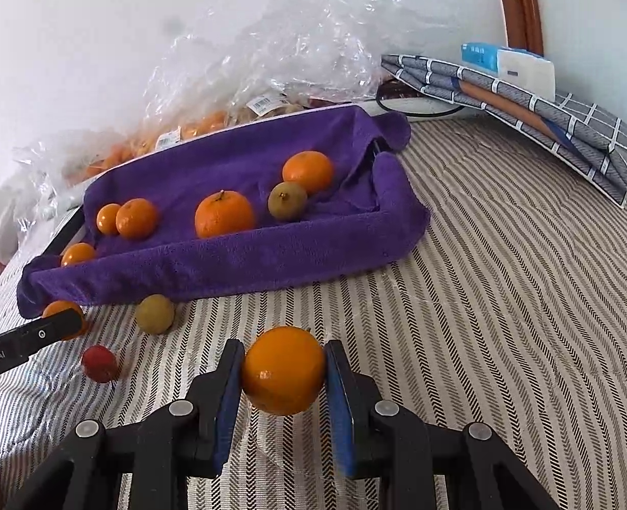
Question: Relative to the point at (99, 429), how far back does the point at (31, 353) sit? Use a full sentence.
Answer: Along the optical axis, the point at (31, 353) is offset behind the point at (99, 429) by 6.7 cm.

